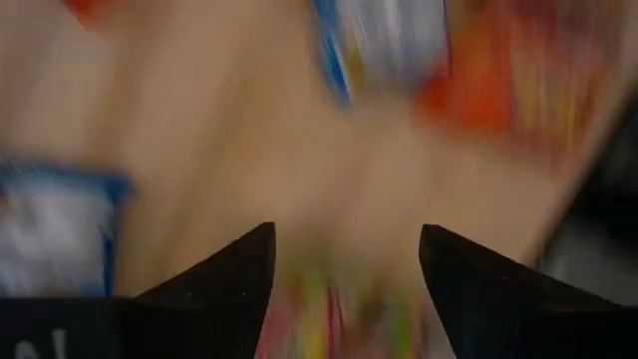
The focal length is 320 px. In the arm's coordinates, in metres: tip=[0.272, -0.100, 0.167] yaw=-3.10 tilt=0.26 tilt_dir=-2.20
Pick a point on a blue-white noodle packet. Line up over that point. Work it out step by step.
Blue-white noodle packet: pixel (61, 200)
Going straight down, the gripper lands at: (300, 174)
Offset right in the picture ≈ -0.178 m
Offset up in the picture ≈ -0.012 m
Picture right, in the arm's axes = (cos(yaw), sin(yaw)) = (cos(-3.10), sin(-3.10)) = (-0.999, -0.042)
Picture up, in the arm's axes = (-sin(yaw), cos(yaw)) = (0.042, -0.999)
Move = offset right * picture right + offset up * picture up = -0.178 * (-0.999, -0.042) + (-0.012) * (0.042, -0.999) = (0.177, 0.019) m
Target = tip + move = (0.272, -0.100) + (0.177, 0.019) = (0.449, -0.081) m
Distance to move = sqrt(0.177^2 + 0.019^2) = 0.178 m
Already lined up (within 0.02 m)? 0.178 >= 0.02, so no
